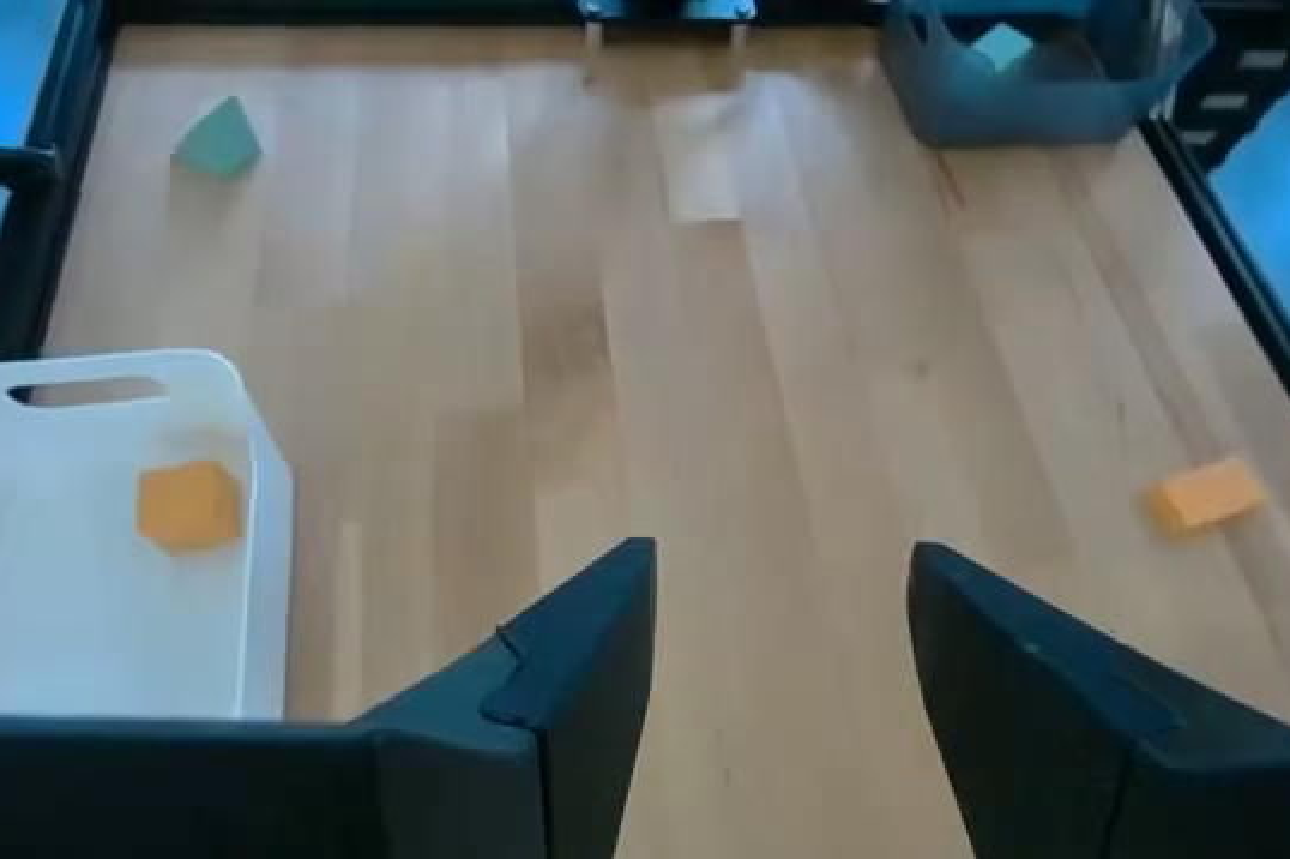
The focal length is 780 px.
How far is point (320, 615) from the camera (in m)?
0.363
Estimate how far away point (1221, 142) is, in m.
0.786
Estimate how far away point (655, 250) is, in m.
0.486
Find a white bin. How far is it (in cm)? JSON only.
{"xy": [97, 627], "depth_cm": 34.6}
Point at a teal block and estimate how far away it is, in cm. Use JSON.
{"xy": [219, 145], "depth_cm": 46.9}
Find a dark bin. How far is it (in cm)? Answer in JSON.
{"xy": [1116, 51], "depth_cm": 60.4}
